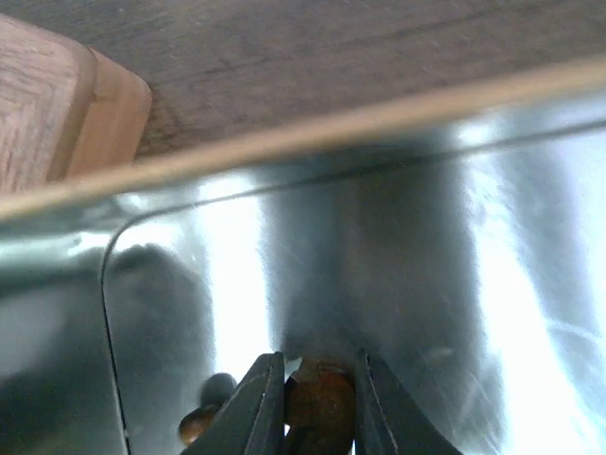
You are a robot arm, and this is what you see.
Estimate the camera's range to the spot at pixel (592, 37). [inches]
3.6 inches
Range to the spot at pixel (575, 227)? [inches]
3.6 inches
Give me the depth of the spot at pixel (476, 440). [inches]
3.8 inches
